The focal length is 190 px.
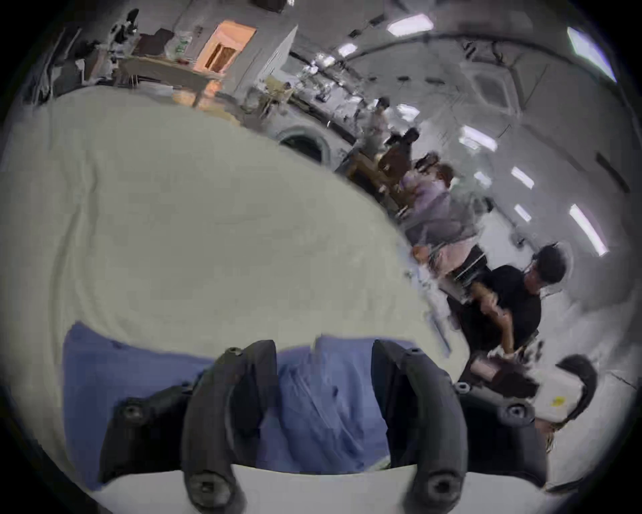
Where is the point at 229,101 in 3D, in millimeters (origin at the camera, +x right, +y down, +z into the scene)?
(-2567, -4378, 3732)

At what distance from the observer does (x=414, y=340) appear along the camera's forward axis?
0.38 m

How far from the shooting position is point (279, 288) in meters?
0.24

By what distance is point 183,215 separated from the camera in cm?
21.0

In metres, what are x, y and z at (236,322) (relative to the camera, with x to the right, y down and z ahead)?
(-0.087, 0.067, 0.178)

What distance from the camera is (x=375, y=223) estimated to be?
2.680 feet

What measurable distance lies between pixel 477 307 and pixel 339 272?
1065mm

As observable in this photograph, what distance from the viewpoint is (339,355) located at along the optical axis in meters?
0.23

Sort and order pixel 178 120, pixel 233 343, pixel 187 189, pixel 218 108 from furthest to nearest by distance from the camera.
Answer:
1. pixel 218 108
2. pixel 178 120
3. pixel 187 189
4. pixel 233 343

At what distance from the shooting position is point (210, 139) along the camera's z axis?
0.41 meters

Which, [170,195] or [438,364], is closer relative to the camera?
[170,195]

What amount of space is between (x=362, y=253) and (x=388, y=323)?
205 mm

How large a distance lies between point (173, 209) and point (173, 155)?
0.581 feet

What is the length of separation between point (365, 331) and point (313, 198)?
1.318 feet

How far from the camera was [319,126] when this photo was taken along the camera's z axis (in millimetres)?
1070

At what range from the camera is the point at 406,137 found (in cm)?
232.7

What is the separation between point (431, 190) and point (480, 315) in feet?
3.31

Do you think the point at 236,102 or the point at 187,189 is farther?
the point at 236,102

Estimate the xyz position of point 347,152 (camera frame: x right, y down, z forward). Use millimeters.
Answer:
(193, -772, 1260)

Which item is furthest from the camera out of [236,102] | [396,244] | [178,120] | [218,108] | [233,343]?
[236,102]

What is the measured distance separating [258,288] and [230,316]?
55 mm

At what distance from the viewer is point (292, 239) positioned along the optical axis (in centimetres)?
34.1
